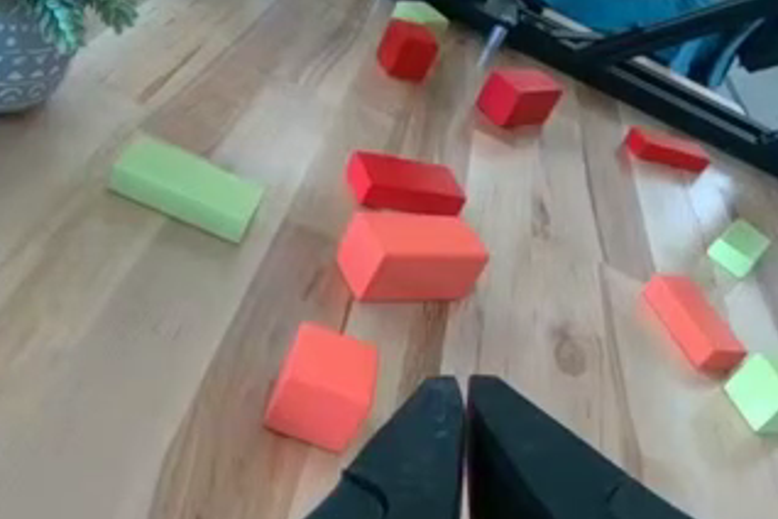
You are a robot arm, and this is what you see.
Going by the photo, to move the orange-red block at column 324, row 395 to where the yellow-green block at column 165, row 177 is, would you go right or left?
Left
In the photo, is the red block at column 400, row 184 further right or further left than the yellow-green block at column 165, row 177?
Right
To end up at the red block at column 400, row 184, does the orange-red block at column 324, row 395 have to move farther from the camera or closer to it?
Farther
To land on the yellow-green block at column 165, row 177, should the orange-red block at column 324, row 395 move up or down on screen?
Up
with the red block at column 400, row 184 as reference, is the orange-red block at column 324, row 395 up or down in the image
Down
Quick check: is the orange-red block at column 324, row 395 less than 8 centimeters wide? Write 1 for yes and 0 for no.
1
